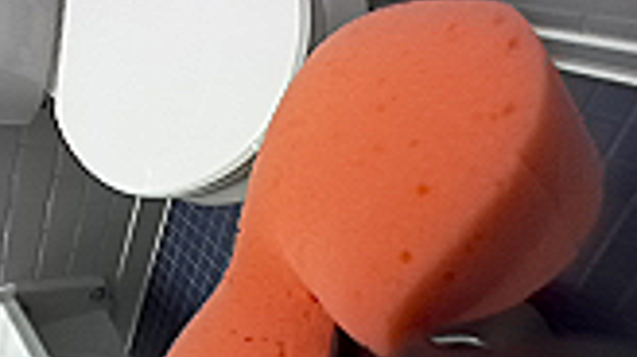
camera to pixel (250, 56) distance pls
[cm]
Answer: 28.9
Tell me how much more distant pixel (122, 269) is than pixel (176, 98). [cm]
Answer: 71.9
camera distance: pixel (161, 184) less than pixel (126, 320)? Write 1 for yes and 0 for no.
Answer: 1
Tell me the distance from the viewpoint to pixel (207, 118). [cm]
Answer: 32.1
Find the depth of pixel (157, 110). [cm]
Answer: 36.5
Pixel (250, 56) is how far from pixel (207, 118) in cm?
Answer: 7.4
Any idea how far pixel (157, 110) is from pixel (122, 269) in cm?
Answer: 91.3
